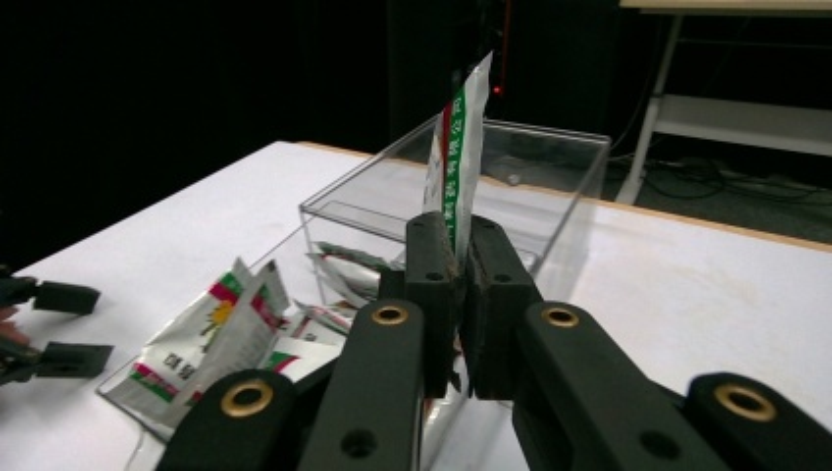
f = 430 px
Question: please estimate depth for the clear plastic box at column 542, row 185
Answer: It's 0.378m away.

